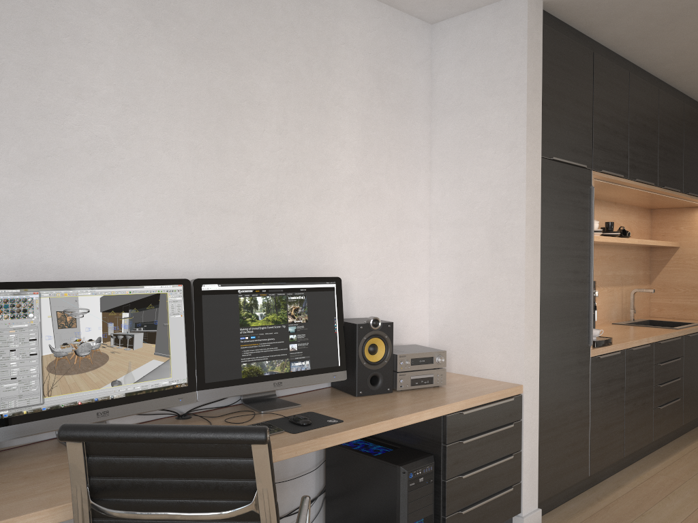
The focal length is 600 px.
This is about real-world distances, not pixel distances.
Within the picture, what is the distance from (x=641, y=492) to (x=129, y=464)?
3.27m

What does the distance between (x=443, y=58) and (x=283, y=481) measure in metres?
2.36

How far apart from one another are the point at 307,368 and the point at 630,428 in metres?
2.51

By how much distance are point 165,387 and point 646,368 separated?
10.9 ft

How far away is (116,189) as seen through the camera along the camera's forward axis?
2.17m

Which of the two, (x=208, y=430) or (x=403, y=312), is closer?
(x=208, y=430)

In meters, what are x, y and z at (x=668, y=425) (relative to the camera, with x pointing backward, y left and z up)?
(-4.42, -2.34, -1.20)

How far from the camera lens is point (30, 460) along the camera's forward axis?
1808mm

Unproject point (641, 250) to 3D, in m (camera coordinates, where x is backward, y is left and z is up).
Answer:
(-5.59, -2.71, 0.10)

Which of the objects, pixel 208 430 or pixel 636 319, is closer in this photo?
pixel 208 430

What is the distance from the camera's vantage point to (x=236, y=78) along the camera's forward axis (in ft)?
8.27

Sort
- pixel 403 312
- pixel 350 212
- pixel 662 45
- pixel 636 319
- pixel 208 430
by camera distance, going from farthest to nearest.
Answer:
1. pixel 636 319
2. pixel 662 45
3. pixel 403 312
4. pixel 350 212
5. pixel 208 430

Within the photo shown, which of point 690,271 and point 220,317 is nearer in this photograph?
point 220,317

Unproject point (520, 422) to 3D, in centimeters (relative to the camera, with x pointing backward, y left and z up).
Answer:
(-298, -85, -80)

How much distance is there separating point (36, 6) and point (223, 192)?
0.90 metres

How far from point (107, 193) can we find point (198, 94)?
551mm

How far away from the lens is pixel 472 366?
10.5ft

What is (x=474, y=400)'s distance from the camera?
8.88 ft

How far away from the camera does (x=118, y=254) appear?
7.16 ft

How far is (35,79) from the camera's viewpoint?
198cm

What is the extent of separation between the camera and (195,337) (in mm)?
2268

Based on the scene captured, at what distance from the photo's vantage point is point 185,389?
221 centimetres

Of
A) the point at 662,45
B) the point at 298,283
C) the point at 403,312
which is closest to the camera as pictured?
the point at 298,283
